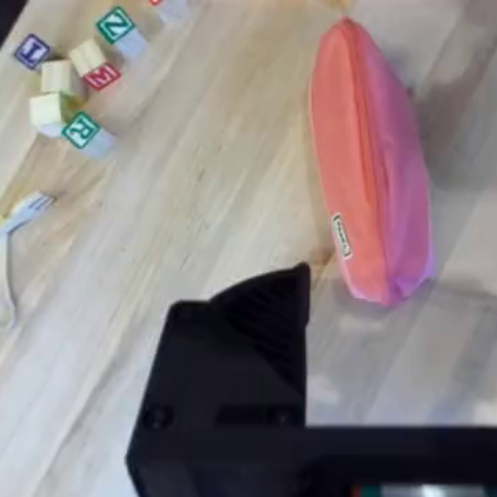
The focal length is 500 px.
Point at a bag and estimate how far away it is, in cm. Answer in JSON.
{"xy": [362, 122], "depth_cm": 37.4}
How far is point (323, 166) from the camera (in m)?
0.41
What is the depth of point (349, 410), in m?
0.43
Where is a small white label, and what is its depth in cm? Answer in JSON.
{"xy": [344, 242], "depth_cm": 39.6}
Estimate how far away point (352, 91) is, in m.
0.38
